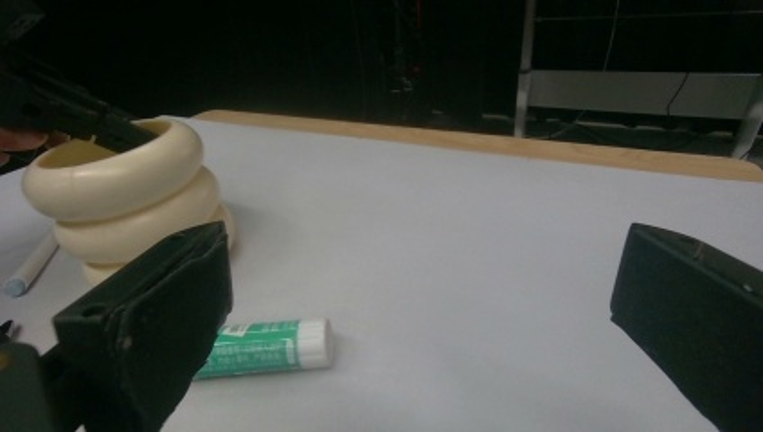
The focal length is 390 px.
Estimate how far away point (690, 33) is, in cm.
137.0
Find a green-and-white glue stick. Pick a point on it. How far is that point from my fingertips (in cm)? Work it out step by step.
Where the fingertips would meet: at (412, 238), depth ≈ 11.2 cm
Green-and-white glue stick: at (287, 346), depth ≈ 19.7 cm
Forward = object depth - fingertip depth = 19.7 - 11.2 = 8.5 cm
Right of the fingertips ≈ -5.6 cm
Down from the fingertips ≈ 5.9 cm
Straight-line distance = √(forward² + right² + down²) = √(8.5² + (-5.6)² + 5.9²) = 11.8 cm
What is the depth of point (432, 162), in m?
0.404
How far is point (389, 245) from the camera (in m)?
0.294
